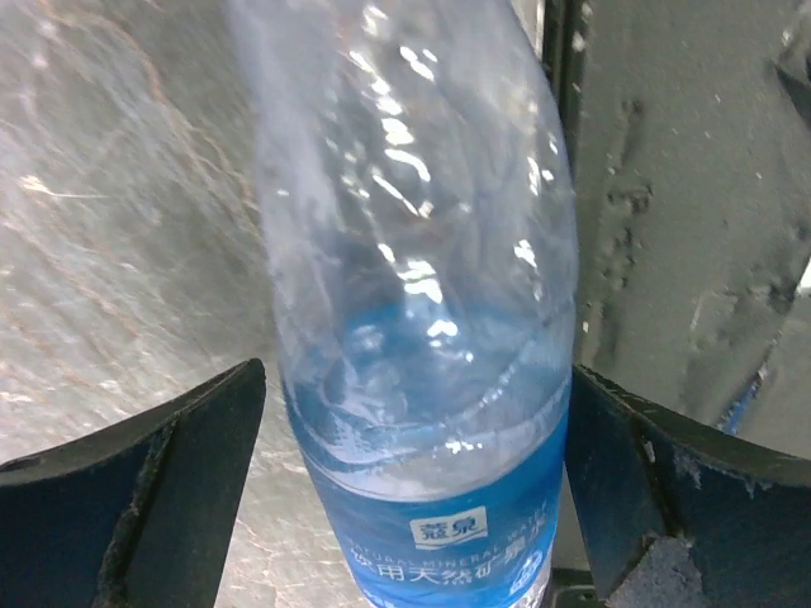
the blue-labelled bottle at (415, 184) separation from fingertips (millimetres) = 63
